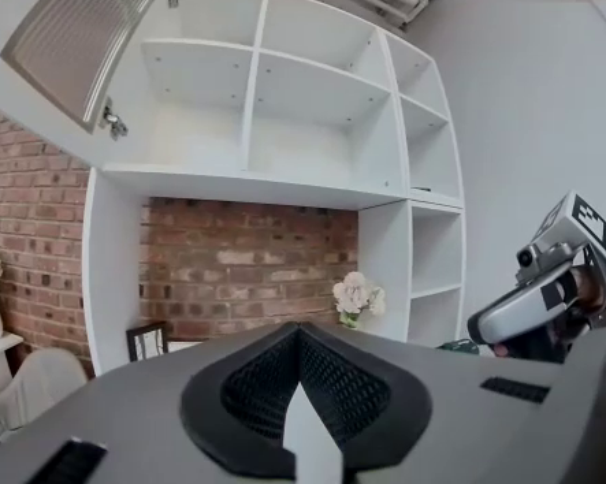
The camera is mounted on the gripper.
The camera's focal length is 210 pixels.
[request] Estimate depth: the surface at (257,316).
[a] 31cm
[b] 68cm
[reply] [b]
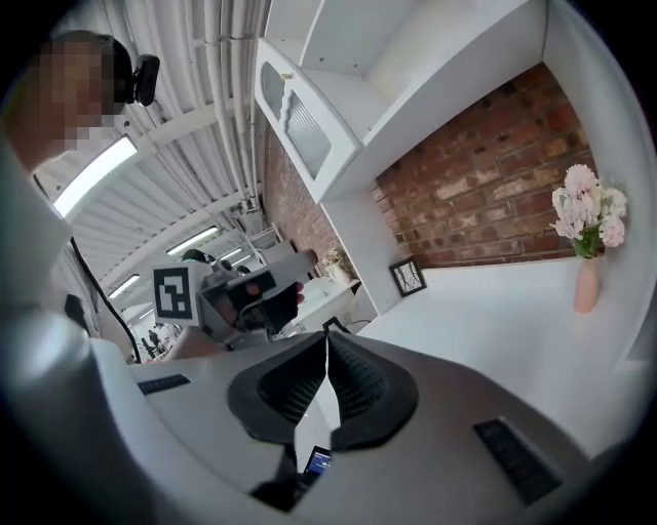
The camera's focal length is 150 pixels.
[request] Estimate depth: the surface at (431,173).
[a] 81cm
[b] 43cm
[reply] [b]
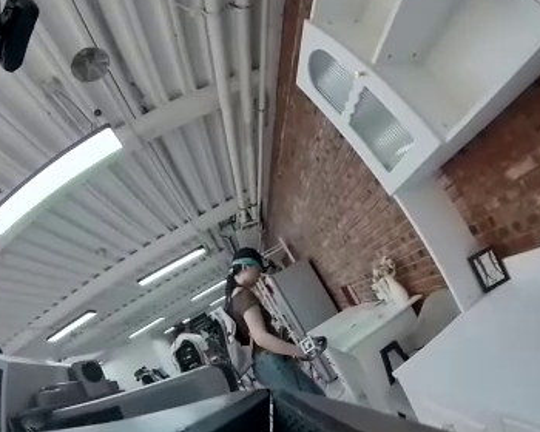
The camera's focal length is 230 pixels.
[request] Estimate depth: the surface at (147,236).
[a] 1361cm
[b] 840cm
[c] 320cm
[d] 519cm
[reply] [c]
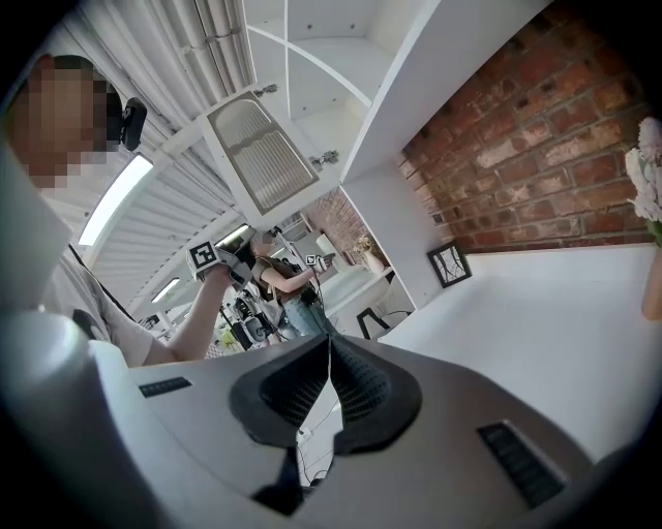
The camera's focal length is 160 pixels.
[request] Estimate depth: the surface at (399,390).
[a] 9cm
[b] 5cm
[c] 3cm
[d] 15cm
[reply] [b]
